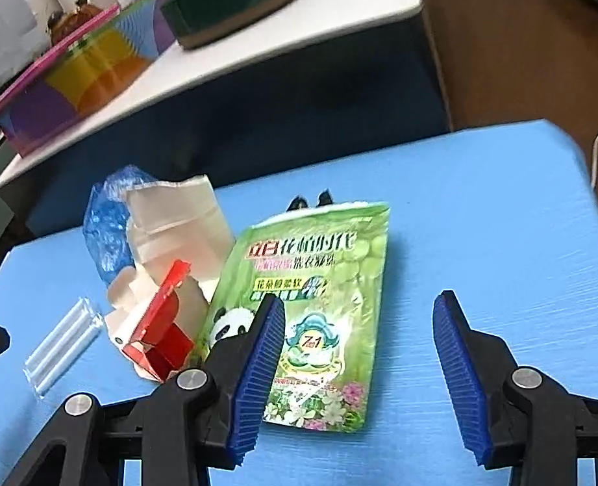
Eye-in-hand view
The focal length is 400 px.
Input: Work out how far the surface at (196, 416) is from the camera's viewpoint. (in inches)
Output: Roughly 2.9 inches.
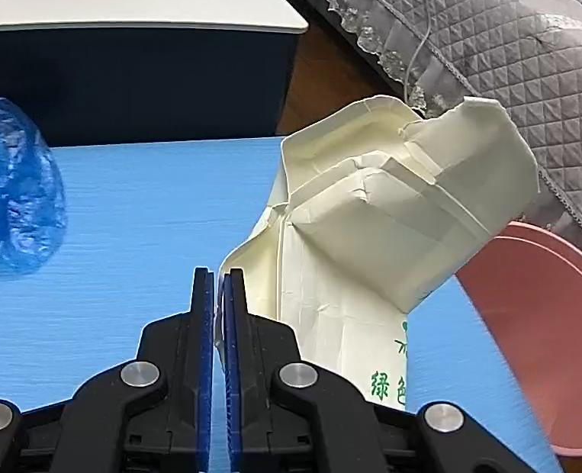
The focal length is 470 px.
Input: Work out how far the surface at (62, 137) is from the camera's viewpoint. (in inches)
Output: Roughly 12.4 inches.
